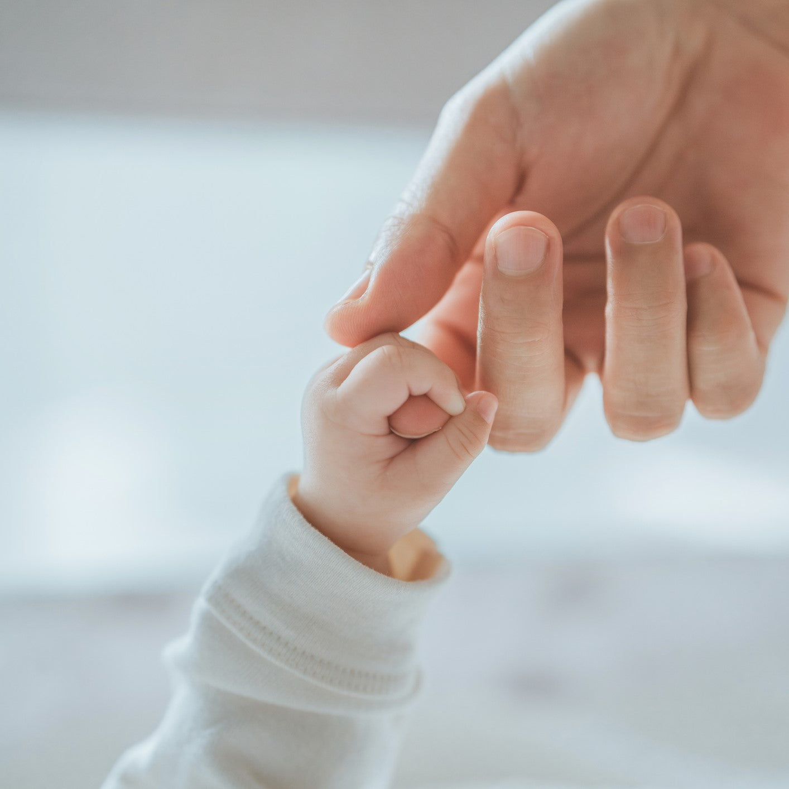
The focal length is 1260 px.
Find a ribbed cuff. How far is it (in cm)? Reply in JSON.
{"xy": [320, 605], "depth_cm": 28.4}
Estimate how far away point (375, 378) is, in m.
0.25
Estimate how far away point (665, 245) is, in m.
0.28
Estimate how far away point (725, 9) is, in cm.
33.3
